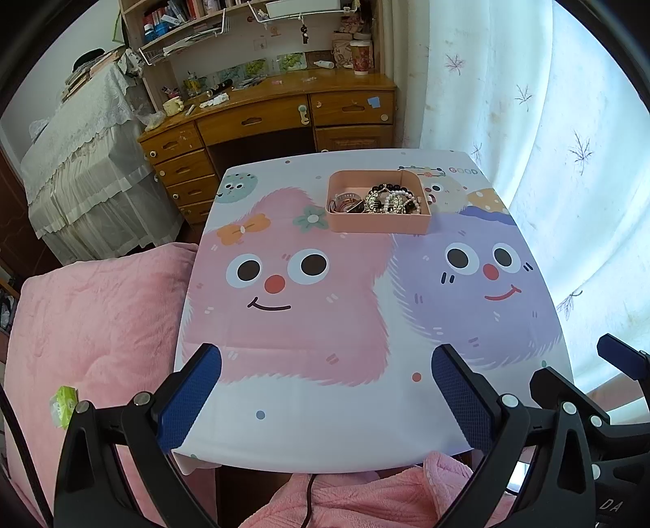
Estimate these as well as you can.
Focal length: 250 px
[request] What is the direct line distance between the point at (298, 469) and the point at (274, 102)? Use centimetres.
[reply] 109.0 cm.
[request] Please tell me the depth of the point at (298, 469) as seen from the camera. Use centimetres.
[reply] 24.8 cm.
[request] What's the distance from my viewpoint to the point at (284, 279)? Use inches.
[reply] 15.7 in.
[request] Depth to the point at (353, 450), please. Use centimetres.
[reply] 25.7 cm.
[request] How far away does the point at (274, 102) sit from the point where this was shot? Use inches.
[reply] 31.4 in.
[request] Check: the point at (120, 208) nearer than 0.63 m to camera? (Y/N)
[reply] N.
